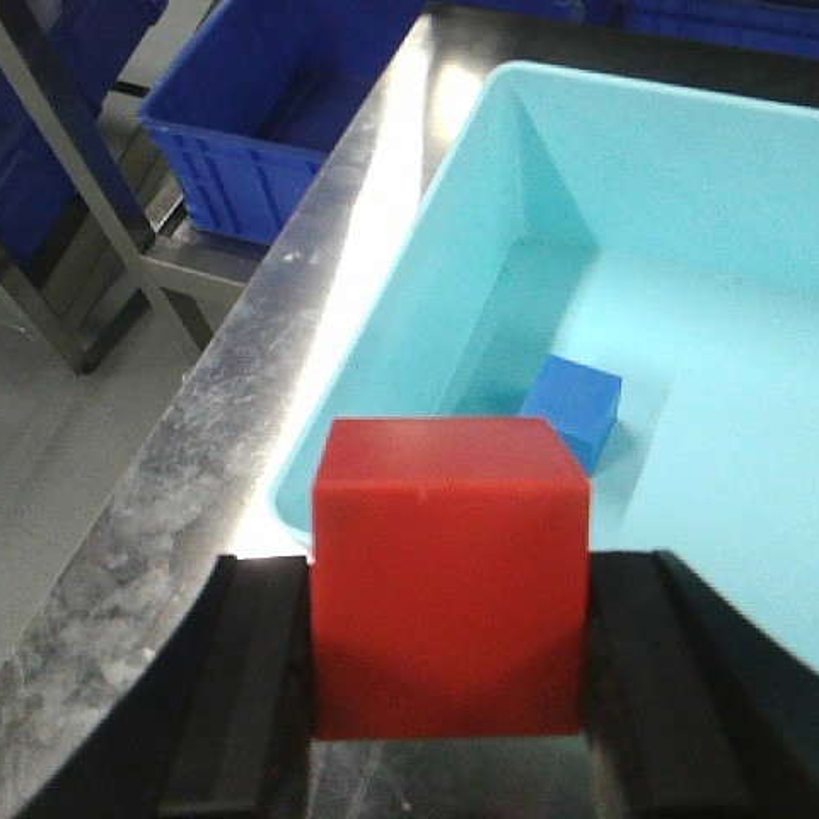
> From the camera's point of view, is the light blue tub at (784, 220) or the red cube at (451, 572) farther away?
The light blue tub is further.
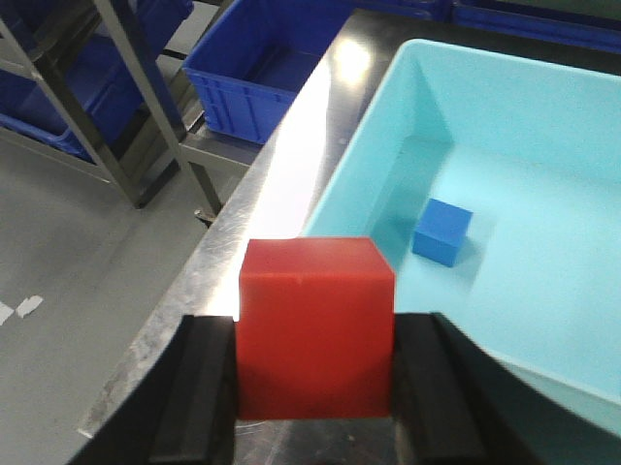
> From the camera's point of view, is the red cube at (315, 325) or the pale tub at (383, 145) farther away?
The pale tub is further.
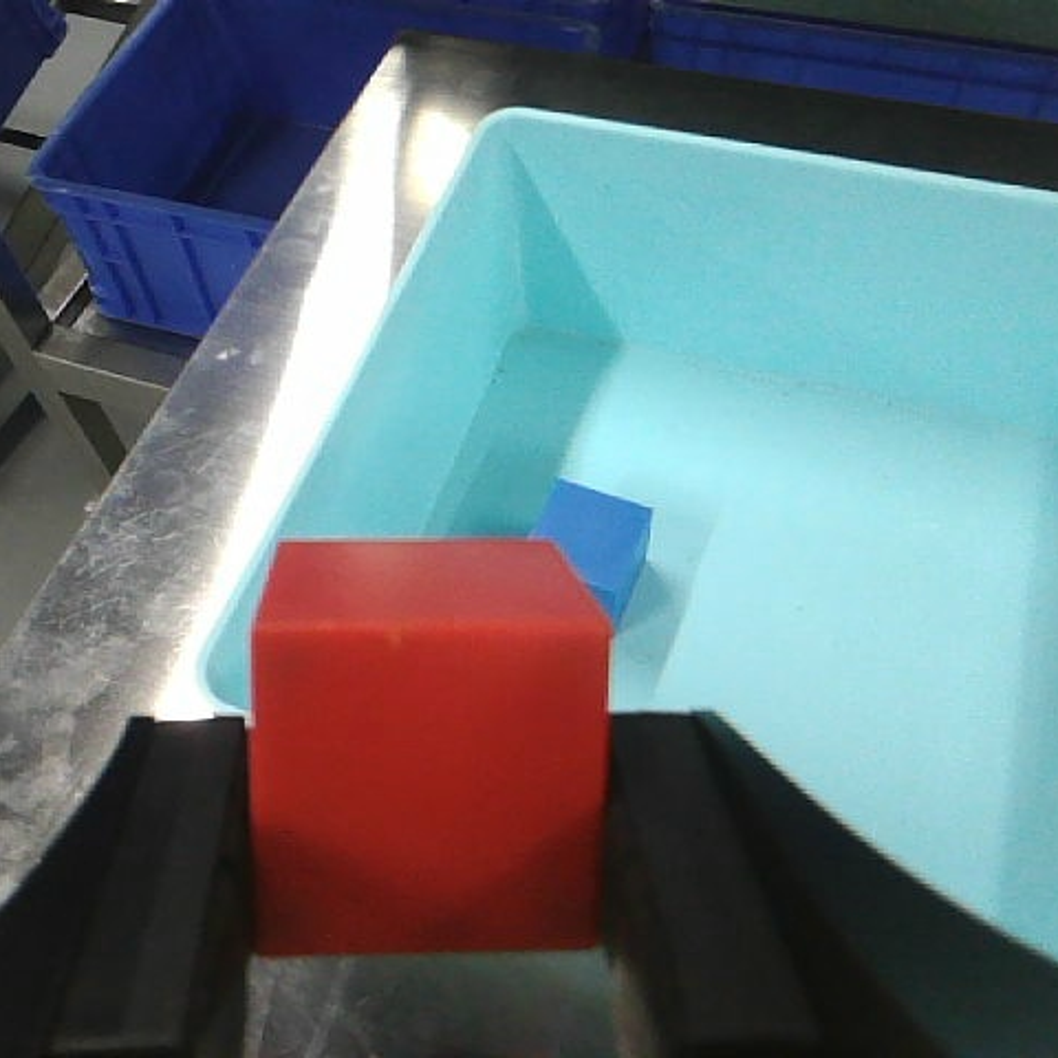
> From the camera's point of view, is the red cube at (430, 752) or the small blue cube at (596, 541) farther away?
The small blue cube is further.
